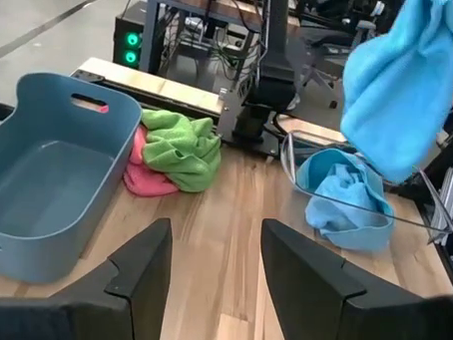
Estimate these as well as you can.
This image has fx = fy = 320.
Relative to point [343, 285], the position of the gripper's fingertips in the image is higher.
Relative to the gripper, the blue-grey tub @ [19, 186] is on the left.
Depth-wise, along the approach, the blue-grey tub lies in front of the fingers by 33.3 centimeters.
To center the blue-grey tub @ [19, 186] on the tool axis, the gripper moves 25.7 centimeters to the left and 11.3 centimeters down.
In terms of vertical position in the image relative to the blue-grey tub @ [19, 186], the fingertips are further down.
